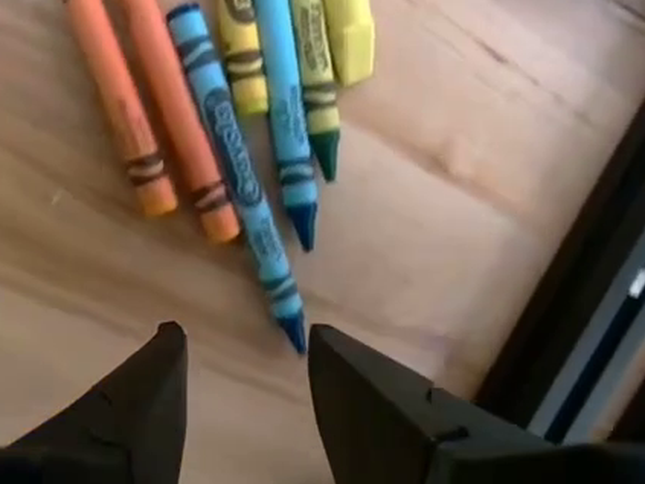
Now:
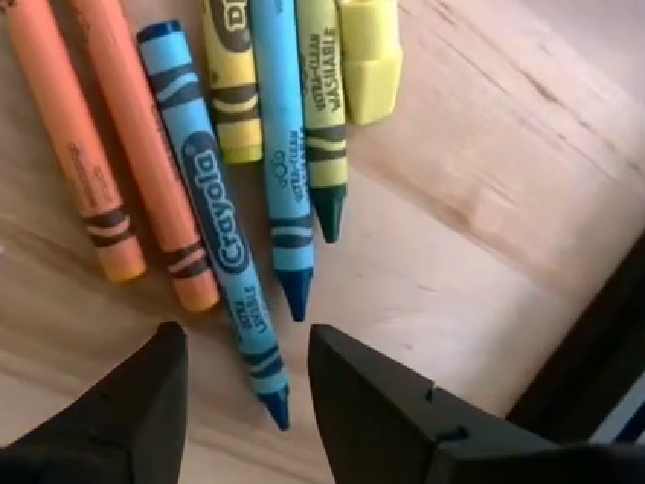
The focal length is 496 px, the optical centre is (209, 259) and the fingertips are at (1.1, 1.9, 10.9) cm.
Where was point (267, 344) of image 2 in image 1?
[282, 270]
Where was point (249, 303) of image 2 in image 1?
[265, 233]
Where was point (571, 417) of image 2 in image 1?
[552, 341]
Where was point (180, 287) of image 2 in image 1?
[206, 220]
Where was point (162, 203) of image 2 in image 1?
[189, 148]
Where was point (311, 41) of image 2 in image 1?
[302, 14]
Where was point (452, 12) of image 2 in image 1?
out of view
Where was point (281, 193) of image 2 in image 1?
[285, 137]
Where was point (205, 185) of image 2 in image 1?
[224, 132]
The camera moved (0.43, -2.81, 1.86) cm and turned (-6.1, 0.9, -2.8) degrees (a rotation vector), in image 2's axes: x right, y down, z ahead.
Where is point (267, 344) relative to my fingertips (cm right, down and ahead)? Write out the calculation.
In image 1: (282, 270)
Lens distortion: small
With the camera's turn undone = (282, 270) rotated by (6.1, -0.9, 2.8) degrees = (275, 221)
Parallax in y = 221 - 344 = -123 px
Pixels from centre = 221 - 259 = -38 px
Depth = (focal length × move down - pixels from centre × move ahead) / parallax = (496 × (-2.81) - (-38) × 1.86) / (-123) = (-1393.76 - (-70.68)) / (-123) = -1323.08 / (-123) = 10.8 cm
Right of the camera = (x - centre x) × depth / focal length = (267 - 209) × 10.8 / 496 = 1.3 cm
Down from the camera = (y - centre y) × depth / focal length = (344 - 259) × 10.8 / 496 = 1.9 cm
Offset = (right, down, depth) - fingertips = (1.3, 1.9, 10.8) - (1.1, 1.9, 10.9) = (0.2, 0.0, -0.1) cm
If I closed now, would that point be between the fingertips? yes
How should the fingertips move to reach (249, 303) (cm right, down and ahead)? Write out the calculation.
In image 1: (265, 233)
Lens distortion: small
With the camera's turn undone = (265, 233) rotated by (6.1, -0.9, 2.8) degrees = (260, 182)
Parallax in y = 182 - 303 = -121 px
Pixels from centre = 182 - 259 = -77 px
Depth = (focal length × move down - pixels from centre × move ahead) / parallax = (496 × (-2.81) - (-77) × 1.86) / (-121) = (-1393.76 - (-143.22)) / (-121) = -1250.54 / (-121) = 10.3 cm
Right of the camera = (x - centre x) × depth / focal length = (249 - 209) × 10.3 / 496 = 0.8 cm
Down from the camera = (y - centre y) × depth / focal length = (303 - 259) × 10.3 / 496 = 0.9 cm
Offset = (right, down, depth) - fingertips = (0.8, 0.9, 10.3) - (1.1, 1.9, 10.9) = (-0.3, -1.0, -0.6) cm
If I closed now, would that point be between the fingertips? maybe
